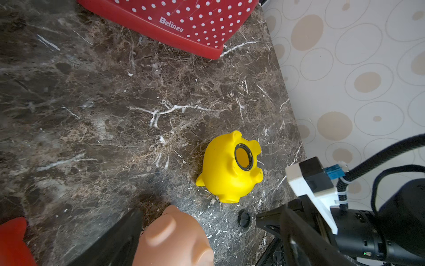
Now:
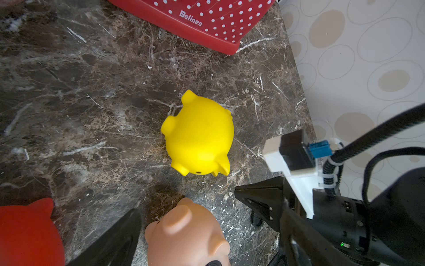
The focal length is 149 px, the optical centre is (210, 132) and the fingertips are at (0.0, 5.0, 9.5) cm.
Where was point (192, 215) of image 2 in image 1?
[176, 224]
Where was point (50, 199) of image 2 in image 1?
[23, 219]
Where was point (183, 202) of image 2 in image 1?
[168, 211]
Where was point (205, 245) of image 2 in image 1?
[189, 254]
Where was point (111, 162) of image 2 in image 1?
[91, 174]
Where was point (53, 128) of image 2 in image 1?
[25, 142]
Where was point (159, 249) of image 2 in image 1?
[142, 261]
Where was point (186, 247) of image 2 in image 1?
[169, 257]
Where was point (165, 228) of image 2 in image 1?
[147, 240]
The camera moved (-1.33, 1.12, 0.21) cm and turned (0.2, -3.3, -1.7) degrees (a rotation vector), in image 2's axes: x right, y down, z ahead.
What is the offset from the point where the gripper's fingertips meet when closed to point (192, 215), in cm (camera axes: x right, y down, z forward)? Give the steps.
In image 1: (176, 224)
Lens distortion: small, but non-square pixels can throw off triangulation
Estimated depth ≈ 19.5 cm
Right of the camera ≈ -2.4 cm
Down from the camera ≈ 10.1 cm
Offset = (right, down, depth) - fingertips = (-2.4, 10.1, 19.5) - (0.0, 5.0, 9.5) = (-2.4, 5.1, 10.0) cm
Would the fingertips close on that exact spot? no
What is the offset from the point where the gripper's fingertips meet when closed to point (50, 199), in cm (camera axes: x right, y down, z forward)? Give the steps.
In image 1: (23, 219)
Lens distortion: small, but non-square pixels can throw off triangulation
Estimated depth ≈ 17.9 cm
Right of the camera ≈ -19.3 cm
Down from the camera ≈ 7.5 cm
Offset = (right, down, depth) - fingertips = (-19.3, 7.5, 17.9) - (0.0, 5.0, 9.5) = (-19.3, 2.5, 8.4) cm
Would the fingertips close on that exact spot? no
